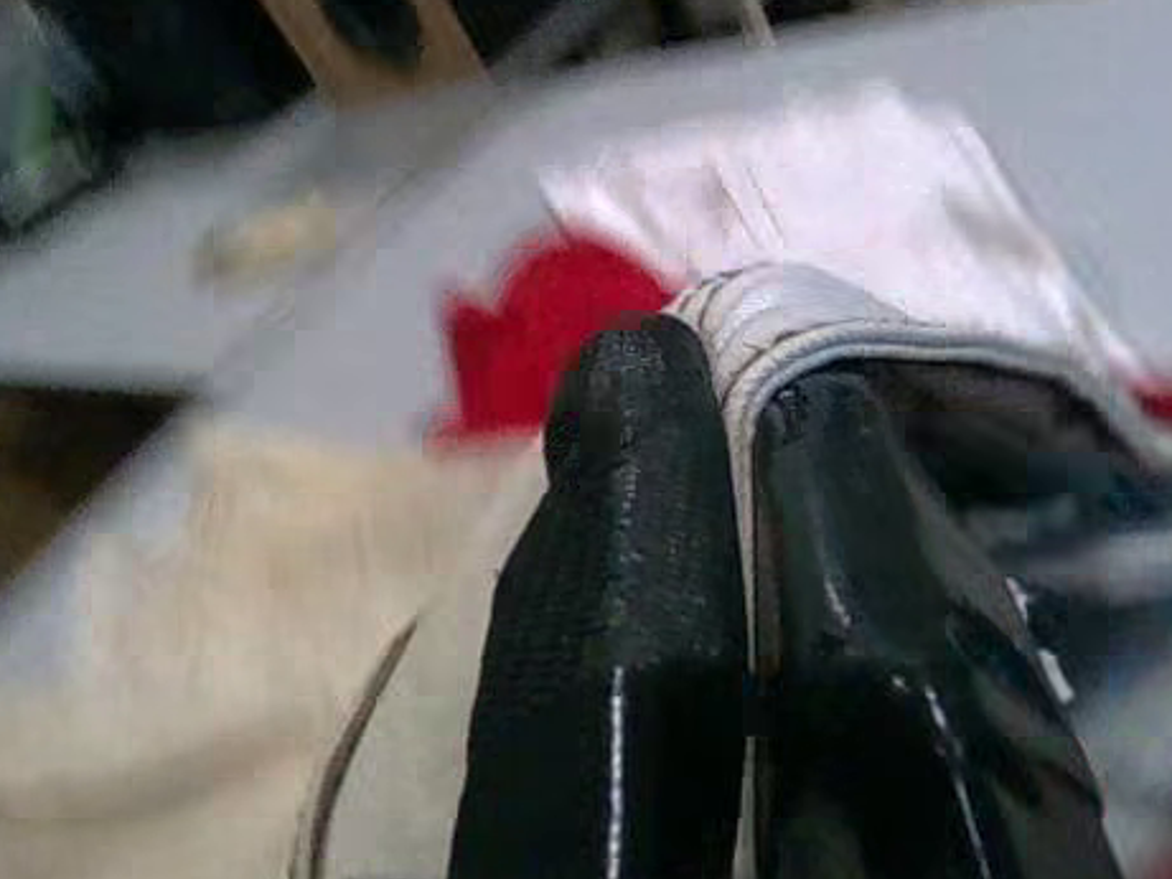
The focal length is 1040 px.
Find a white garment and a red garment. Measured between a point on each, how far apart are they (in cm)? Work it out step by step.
White garment: at (878, 189), depth ~ 41.1 cm
Red garment: at (565, 288), depth ~ 42.8 cm
Offset across the image ~ 13.1 cm
Depth offset = 42.8 - 41.1 = 1.7 cm
Straight-line distance = sqrt(offset across the image**2 + depth offset**2) = sqrt(13.1**2 + 1.7**2) = 13.2 cm
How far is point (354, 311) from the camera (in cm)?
57.7
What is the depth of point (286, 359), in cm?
56.7
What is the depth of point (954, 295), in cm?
32.5
